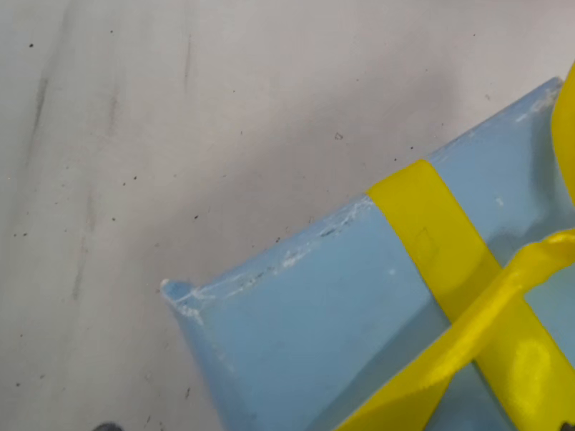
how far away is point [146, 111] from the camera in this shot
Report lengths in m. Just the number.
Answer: 0.244
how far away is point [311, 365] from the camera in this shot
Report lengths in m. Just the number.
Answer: 0.117
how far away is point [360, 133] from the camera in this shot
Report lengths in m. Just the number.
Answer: 0.228
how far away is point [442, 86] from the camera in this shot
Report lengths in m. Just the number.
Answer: 0.233
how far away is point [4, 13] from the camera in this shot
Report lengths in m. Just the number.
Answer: 0.275
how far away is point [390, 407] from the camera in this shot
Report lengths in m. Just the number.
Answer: 0.108
